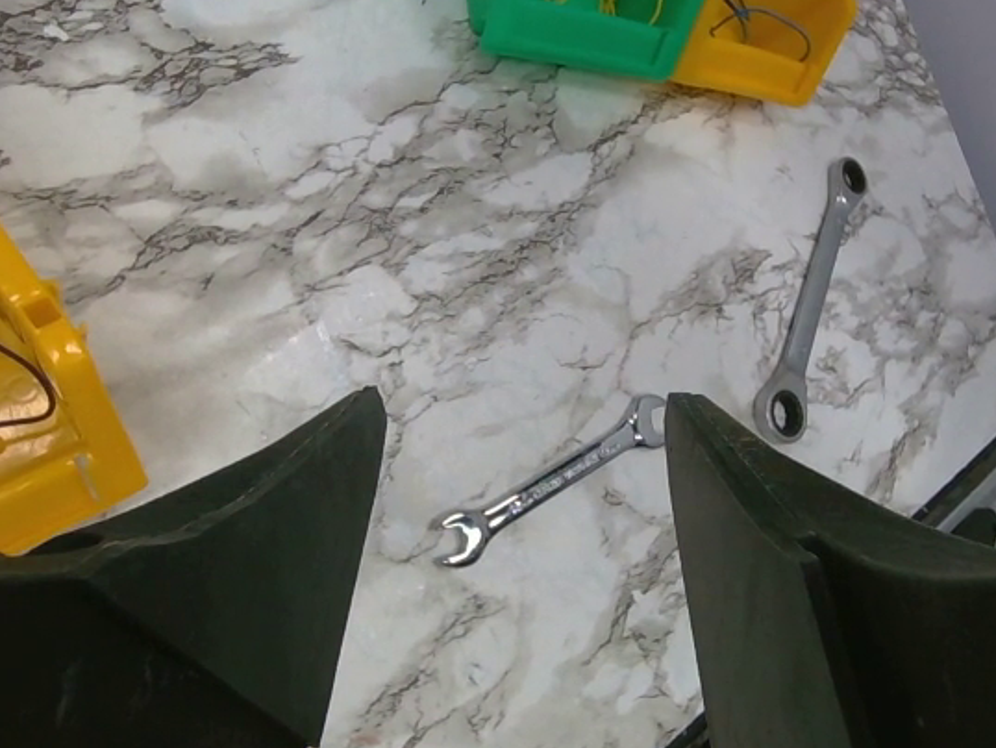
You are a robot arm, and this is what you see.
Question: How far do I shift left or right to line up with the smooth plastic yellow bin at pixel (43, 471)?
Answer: 14.9 cm left to line up with the smooth plastic yellow bin at pixel (43, 471).

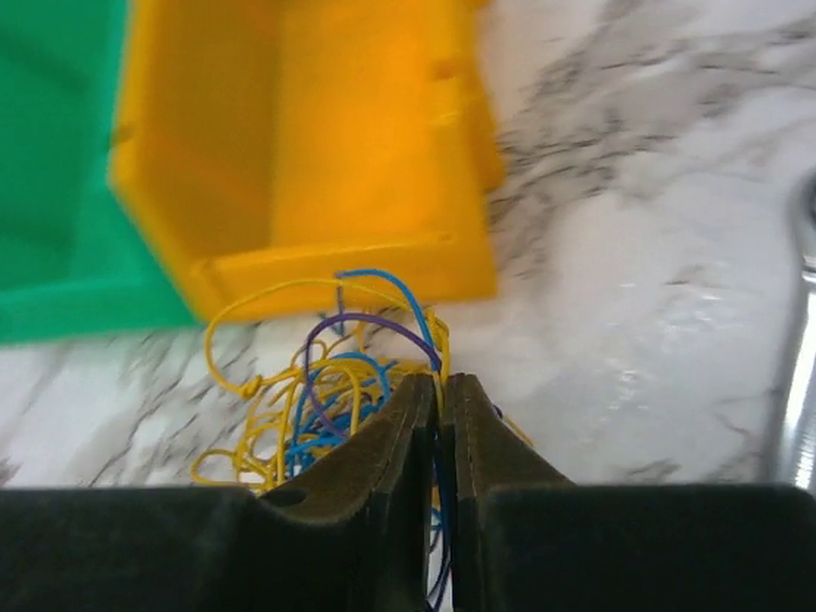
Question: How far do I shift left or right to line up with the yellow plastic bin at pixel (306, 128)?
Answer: 6.7 cm left to line up with the yellow plastic bin at pixel (306, 128).

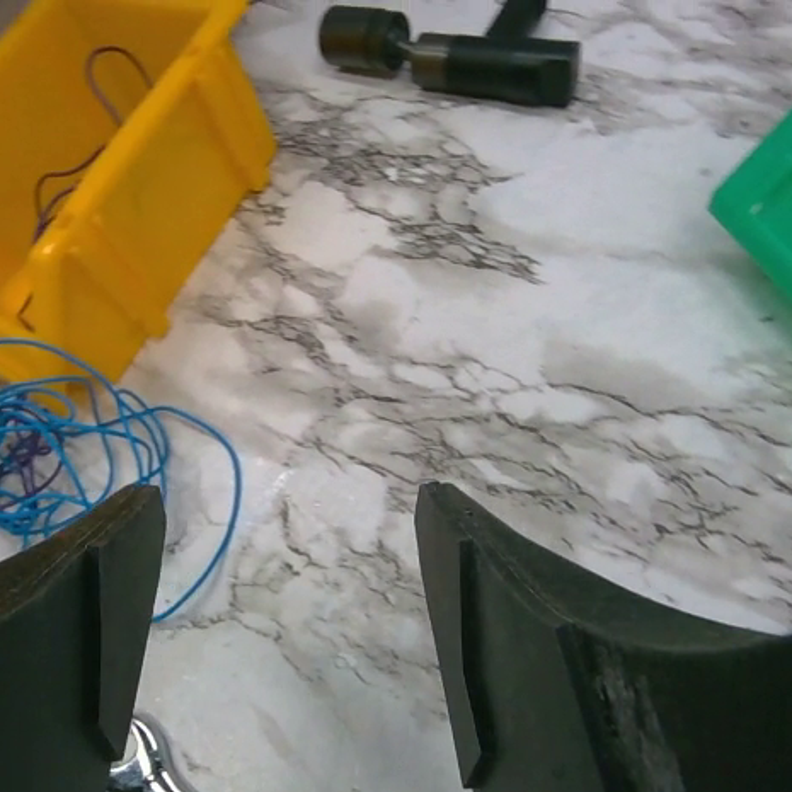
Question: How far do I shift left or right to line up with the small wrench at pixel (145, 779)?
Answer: 5.0 cm left to line up with the small wrench at pixel (145, 779).

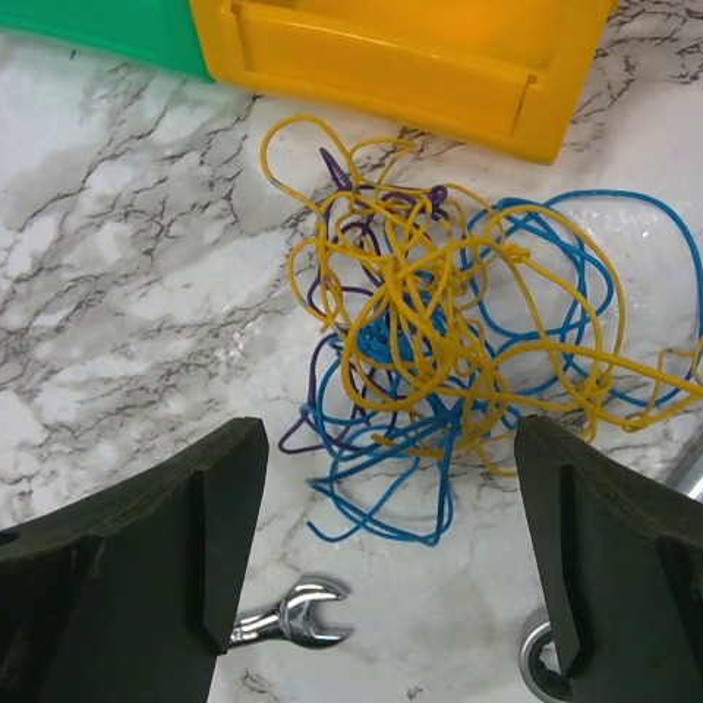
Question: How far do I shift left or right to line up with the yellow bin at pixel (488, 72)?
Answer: 2.9 cm right to line up with the yellow bin at pixel (488, 72).

